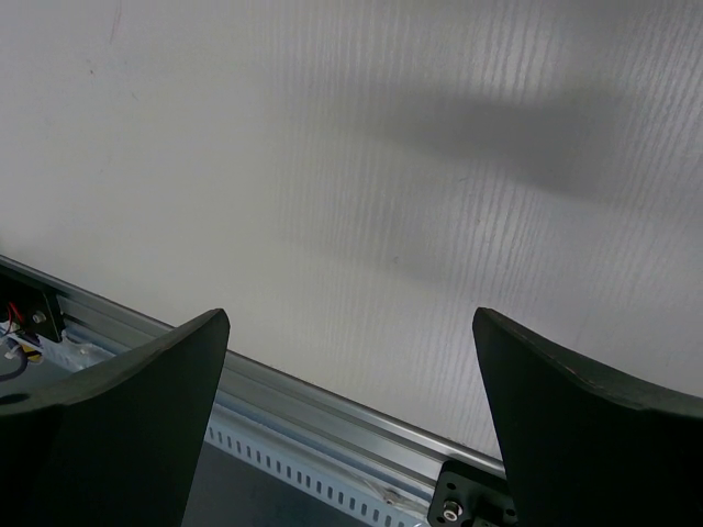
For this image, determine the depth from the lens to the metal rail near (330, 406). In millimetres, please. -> 325 millimetres
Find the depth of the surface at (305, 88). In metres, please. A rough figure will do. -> 0.23 metres
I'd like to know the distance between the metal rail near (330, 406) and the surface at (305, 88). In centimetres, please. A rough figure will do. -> 22 centimetres
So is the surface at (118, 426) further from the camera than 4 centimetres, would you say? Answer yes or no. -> yes
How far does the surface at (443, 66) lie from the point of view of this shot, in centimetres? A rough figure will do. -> 19 centimetres
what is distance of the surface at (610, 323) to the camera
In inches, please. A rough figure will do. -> 8 inches
